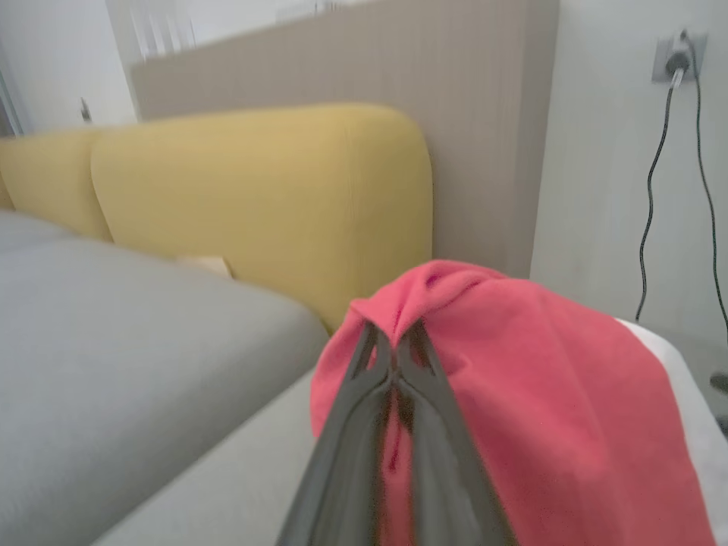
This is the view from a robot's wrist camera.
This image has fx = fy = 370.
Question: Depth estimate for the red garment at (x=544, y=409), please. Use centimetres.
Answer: 9.3 centimetres

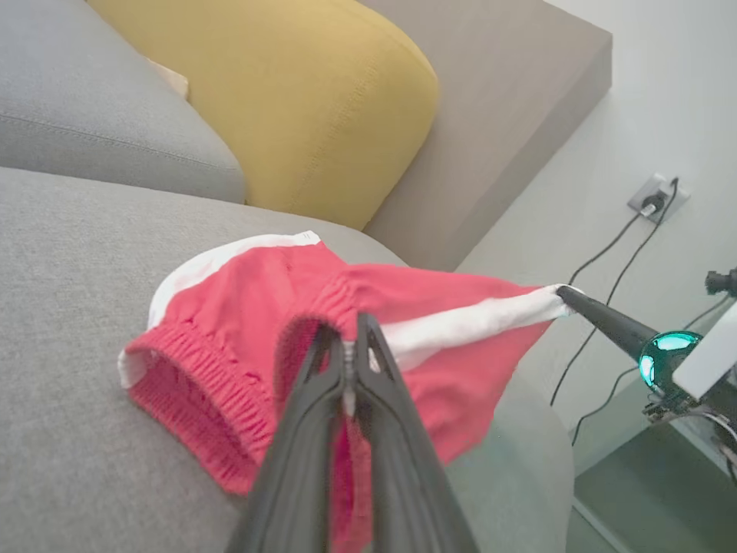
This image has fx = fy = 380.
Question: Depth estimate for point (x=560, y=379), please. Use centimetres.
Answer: 96.6 centimetres

